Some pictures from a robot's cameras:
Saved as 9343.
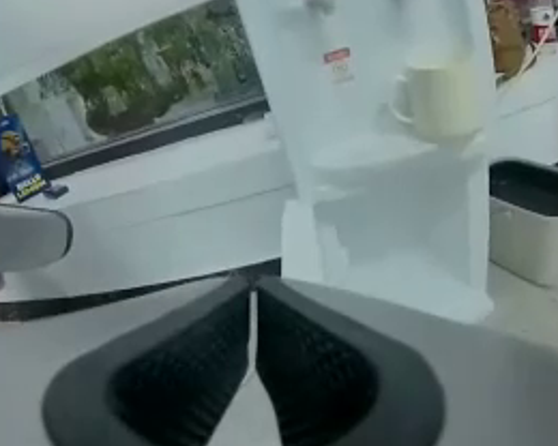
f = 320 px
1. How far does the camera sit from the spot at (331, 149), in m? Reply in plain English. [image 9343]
Depth: 0.423 m.
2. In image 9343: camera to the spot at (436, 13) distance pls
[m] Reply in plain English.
Around 0.328 m.
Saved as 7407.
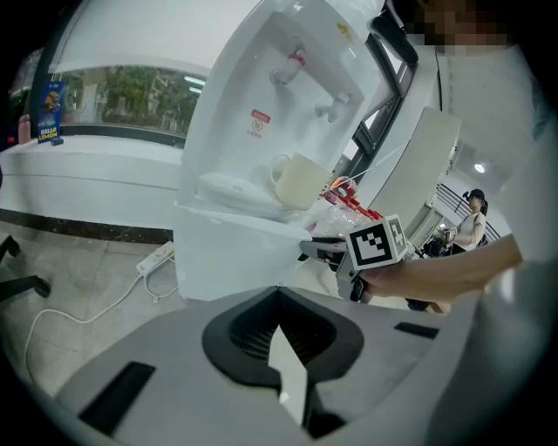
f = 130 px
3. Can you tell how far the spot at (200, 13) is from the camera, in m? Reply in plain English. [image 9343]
Roughly 0.848 m from the viewpoint.
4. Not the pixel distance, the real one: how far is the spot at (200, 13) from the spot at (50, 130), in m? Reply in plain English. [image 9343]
That's roughly 0.757 m.
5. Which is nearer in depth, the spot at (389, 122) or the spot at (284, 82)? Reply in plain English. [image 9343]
The spot at (284, 82).
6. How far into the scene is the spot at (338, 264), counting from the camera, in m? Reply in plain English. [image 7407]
0.219 m, roughly.
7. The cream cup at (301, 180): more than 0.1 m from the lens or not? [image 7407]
Yes.
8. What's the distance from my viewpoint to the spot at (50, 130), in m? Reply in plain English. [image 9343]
Approximately 1.054 m.
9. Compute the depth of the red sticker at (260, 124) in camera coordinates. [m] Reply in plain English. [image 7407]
0.197 m from the camera.
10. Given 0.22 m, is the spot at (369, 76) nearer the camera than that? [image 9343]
No.
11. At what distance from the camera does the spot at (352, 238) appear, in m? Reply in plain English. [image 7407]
It's 0.181 m away.
